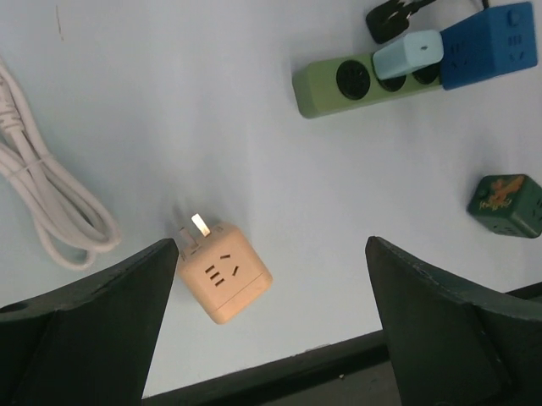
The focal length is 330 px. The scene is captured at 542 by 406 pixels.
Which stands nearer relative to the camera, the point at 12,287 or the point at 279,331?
the point at 12,287

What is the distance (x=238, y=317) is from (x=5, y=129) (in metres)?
0.24

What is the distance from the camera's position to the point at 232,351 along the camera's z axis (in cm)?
31.4

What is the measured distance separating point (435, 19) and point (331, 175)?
230 millimetres

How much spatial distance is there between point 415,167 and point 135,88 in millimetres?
301

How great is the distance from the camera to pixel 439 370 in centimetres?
8.4

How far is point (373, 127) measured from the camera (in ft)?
1.17

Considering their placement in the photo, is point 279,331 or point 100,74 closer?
point 100,74

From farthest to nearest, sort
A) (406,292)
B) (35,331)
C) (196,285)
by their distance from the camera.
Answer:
(196,285), (406,292), (35,331)

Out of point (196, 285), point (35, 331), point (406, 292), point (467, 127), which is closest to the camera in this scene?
point (35, 331)

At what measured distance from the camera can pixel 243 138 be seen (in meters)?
0.31

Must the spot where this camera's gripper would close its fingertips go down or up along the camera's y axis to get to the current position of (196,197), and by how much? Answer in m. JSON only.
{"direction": "up", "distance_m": 0.025}

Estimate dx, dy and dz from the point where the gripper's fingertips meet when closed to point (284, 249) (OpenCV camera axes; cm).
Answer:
(1.3, 2.5, 17.8)

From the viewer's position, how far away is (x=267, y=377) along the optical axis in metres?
0.33

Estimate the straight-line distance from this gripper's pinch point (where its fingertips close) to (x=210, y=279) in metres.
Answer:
0.12

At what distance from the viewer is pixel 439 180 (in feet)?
1.28

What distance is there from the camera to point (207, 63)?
0.29 metres

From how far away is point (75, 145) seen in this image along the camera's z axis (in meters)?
0.26

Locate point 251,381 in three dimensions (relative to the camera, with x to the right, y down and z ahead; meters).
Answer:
(-0.022, 0.172, 0.321)

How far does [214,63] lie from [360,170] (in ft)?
0.59

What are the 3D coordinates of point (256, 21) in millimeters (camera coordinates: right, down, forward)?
(-17, -172, 307)

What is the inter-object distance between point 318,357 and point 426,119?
29.2 cm

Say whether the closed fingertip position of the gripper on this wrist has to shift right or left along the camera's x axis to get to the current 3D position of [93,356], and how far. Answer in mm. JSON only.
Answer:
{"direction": "left", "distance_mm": 43}

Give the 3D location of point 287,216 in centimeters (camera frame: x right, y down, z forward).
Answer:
(1.3, 1.1, 32.6)

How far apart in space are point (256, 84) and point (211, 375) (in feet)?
0.91

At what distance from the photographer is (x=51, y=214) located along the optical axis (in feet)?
0.80

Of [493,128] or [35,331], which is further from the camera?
[493,128]
